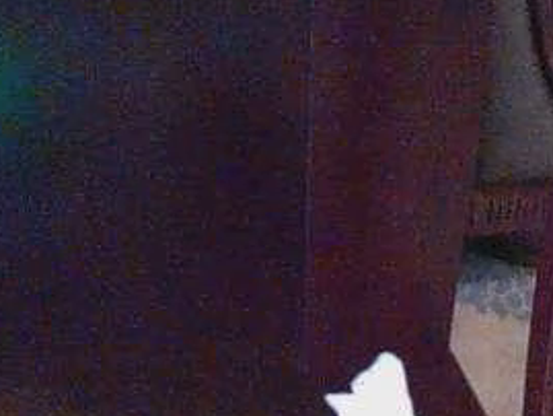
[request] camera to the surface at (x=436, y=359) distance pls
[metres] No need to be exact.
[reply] 1.00m.
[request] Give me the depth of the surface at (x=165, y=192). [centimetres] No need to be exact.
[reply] 87cm.
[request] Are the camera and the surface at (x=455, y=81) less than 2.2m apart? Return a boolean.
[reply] True
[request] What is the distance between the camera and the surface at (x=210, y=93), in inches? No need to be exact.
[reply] 33in.
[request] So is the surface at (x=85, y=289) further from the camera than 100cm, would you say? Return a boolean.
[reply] False
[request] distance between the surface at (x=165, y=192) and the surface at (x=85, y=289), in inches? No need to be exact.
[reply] 5in.
